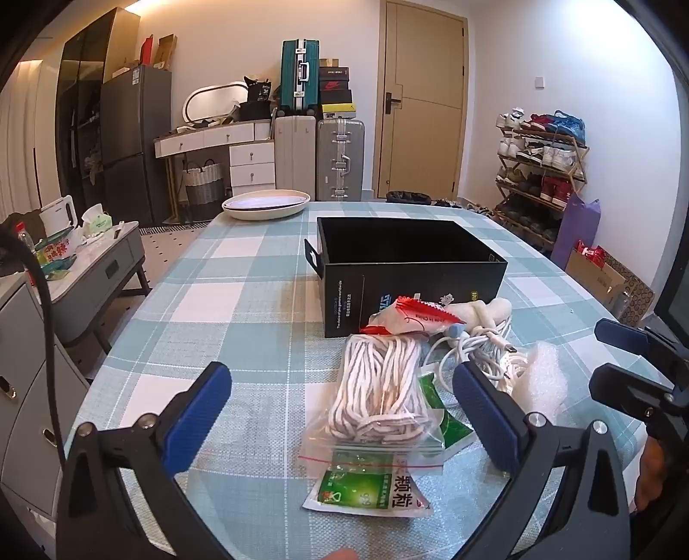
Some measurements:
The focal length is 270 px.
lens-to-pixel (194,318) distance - 0.24 m.
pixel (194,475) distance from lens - 0.11 m.
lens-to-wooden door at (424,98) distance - 1.93 m.
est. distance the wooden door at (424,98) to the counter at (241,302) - 2.58 m.
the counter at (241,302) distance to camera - 0.27 m.
